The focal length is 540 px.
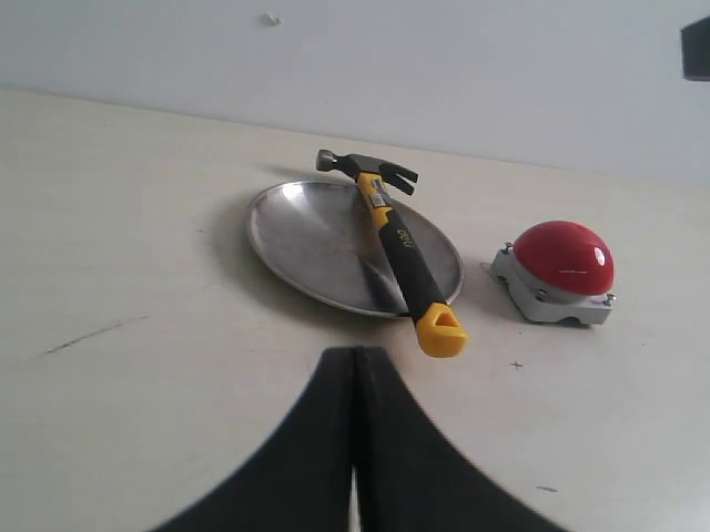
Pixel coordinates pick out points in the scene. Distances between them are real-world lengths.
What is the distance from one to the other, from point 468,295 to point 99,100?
1.505ft

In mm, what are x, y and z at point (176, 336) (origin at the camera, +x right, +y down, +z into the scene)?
(-116, 63, 362)

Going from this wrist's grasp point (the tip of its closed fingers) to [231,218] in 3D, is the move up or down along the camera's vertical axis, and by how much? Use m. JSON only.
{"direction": "up", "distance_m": 0.052}

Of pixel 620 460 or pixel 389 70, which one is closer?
pixel 620 460

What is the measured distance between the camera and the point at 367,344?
40.8cm

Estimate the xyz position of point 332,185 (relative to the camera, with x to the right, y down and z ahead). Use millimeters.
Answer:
(-21, -58, 561)

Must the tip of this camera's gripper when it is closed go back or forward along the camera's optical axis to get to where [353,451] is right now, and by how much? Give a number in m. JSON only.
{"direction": "back", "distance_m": 0.021}

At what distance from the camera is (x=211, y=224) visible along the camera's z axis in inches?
18.88

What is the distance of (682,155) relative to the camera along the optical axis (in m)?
0.924

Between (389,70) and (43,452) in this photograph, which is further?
(389,70)

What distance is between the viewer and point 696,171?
0.956 m

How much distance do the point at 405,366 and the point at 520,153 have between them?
0.531m

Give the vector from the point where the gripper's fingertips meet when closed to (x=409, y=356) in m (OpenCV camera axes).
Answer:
(0.041, 0.054, 0.290)

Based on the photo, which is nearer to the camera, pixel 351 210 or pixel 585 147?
pixel 351 210

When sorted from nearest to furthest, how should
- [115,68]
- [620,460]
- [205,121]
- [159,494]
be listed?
[159,494] → [620,460] → [115,68] → [205,121]

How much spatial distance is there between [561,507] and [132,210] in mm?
388

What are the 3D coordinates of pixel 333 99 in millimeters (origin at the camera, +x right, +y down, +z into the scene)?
(-25, -181, 693)

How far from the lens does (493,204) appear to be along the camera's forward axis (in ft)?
2.241

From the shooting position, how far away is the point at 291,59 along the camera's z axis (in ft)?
2.126

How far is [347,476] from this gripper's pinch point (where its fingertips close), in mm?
45

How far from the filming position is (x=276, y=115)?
68.6cm

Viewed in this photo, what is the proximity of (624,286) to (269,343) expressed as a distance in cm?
41.2

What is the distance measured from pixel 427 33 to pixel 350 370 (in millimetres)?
643

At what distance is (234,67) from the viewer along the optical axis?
63.6 centimetres

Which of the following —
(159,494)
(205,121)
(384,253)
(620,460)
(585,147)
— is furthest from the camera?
(585,147)

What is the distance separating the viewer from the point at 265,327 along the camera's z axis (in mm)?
392

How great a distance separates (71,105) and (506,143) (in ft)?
1.877
